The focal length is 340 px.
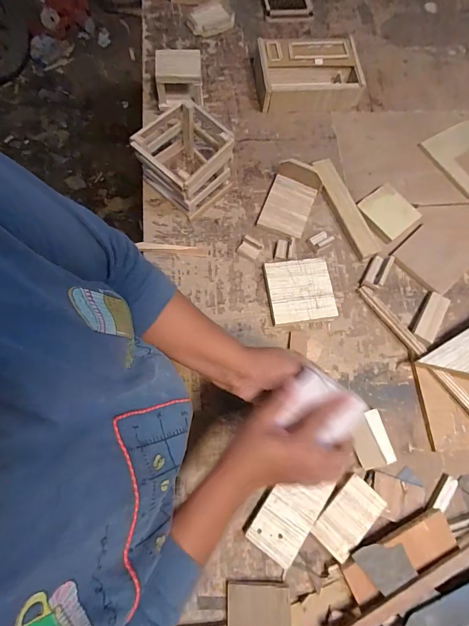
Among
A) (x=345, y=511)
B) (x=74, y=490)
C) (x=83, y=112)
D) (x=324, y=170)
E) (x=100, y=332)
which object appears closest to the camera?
(x=74, y=490)

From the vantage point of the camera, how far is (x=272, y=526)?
1.629 ft

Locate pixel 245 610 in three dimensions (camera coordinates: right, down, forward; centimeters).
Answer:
(1.5, 40.6, 46.1)

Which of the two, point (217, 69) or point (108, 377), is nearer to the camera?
point (108, 377)

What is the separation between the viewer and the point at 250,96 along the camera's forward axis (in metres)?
0.753

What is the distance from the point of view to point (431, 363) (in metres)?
0.555

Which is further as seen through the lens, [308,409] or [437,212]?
[437,212]

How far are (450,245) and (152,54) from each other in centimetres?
78.9

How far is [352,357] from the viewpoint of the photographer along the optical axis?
591mm

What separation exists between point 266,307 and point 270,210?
0.638 ft

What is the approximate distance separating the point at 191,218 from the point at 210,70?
381mm

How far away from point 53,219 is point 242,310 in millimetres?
371

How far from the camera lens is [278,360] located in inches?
15.15

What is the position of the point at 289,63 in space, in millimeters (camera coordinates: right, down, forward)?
(117, -527, 714)

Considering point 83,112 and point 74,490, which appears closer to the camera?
point 74,490

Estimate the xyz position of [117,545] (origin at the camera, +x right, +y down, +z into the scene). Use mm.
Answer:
(-90, 178, 259)

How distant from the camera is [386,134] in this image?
740 mm

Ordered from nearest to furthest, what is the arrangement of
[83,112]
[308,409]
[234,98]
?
[308,409]
[234,98]
[83,112]

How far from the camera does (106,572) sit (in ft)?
0.827

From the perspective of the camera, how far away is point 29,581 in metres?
0.195

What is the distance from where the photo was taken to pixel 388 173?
2.326 ft

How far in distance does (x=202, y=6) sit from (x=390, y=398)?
0.966m

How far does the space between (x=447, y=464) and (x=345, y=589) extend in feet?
0.814
